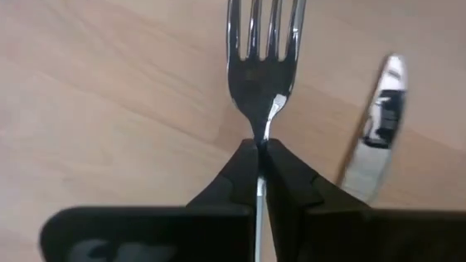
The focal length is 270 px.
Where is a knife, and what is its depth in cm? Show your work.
Location: (378, 121)
Edge pixels: (361, 120), (395, 134)
Size in the image = sqrt((395 - 361)^2 + (134 - 120)^2) = 37 px
Real size ≈ 1.8 cm
Distance from the camera = focal length * real size / size in the image = 270 * 1.8 / 37 = 13.1 cm
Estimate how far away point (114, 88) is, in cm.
13.5
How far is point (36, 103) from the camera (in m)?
0.136
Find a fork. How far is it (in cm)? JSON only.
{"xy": [259, 62], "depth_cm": 10.0}
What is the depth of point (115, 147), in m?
0.139
